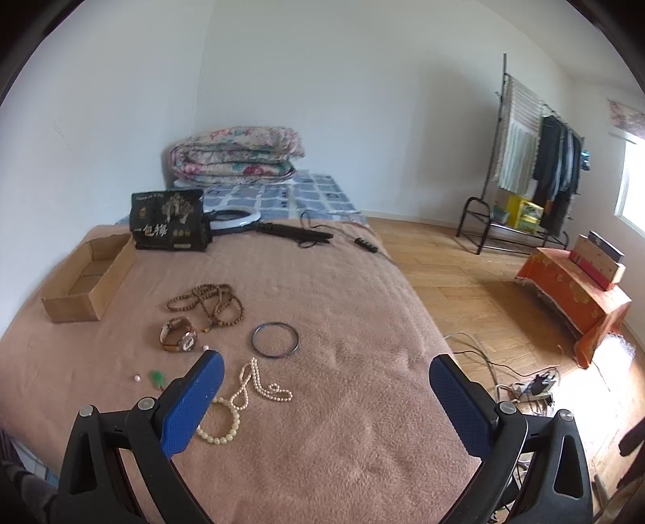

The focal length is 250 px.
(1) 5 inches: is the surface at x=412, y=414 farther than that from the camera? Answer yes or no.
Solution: Yes
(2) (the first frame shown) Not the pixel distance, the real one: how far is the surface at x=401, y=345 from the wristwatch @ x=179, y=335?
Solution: About 13.6 inches
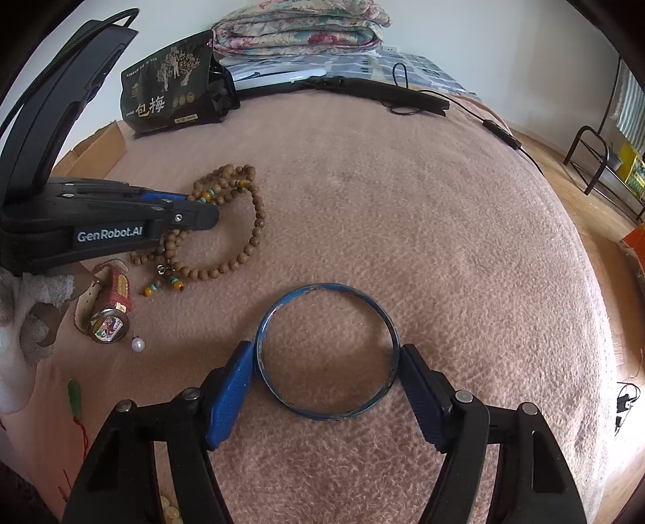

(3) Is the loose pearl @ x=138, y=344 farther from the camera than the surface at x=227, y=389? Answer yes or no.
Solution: Yes
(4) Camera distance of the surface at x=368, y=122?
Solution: About 9.8 inches
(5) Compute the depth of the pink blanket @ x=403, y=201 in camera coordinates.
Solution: About 6.6 inches
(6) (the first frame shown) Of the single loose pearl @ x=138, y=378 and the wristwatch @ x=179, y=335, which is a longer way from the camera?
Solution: The wristwatch
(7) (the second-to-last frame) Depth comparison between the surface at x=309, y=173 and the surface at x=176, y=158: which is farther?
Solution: The surface at x=309, y=173
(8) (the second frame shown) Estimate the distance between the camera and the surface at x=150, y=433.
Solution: About 2.1 inches
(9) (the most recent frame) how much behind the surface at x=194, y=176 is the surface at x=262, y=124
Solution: About 2.1 inches
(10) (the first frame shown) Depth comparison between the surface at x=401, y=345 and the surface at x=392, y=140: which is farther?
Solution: The surface at x=392, y=140
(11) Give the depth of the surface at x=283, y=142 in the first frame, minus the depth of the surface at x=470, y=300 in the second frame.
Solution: 38.6 inches
